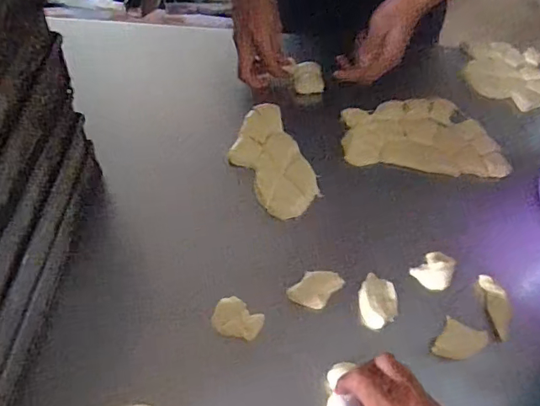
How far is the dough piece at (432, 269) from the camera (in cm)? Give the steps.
Edges: (450, 256), (423, 286)
True size ≈ 4.8 cm
Size in the image = √((450 - 423)² + (286 - 256)²) = 40 px
Focal length ≈ 480 px
Distance from the camera = focal length · true size / size in the image = 480 · 4.8 / 40 = 57.6 cm
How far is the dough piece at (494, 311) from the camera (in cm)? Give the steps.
Edges: (481, 274), (504, 341)
True size ≈ 8.0 cm
Size in the image = √((504 - 481)² + (341 - 274)²) = 71 px
Distance from the camera = focal length · true size / size in the image = 480 · 8.0 / 71 = 54.1 cm
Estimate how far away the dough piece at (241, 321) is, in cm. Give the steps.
Edges: (215, 306), (258, 334)
True size ≈ 5.6 cm
Size in the image = √((258 - 215)² + (334 - 306)²) = 51 px
Distance from the camera = focal length · true size / size in the image = 480 · 5.6 / 51 = 52.7 cm
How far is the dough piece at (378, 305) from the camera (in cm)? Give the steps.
Edges: (373, 273), (373, 330)
True size ≈ 6.5 cm
Size in the image = 330 - 273 = 57 px
Distance from the camera = focal length · true size / size in the image = 480 · 6.5 / 57 = 54.7 cm
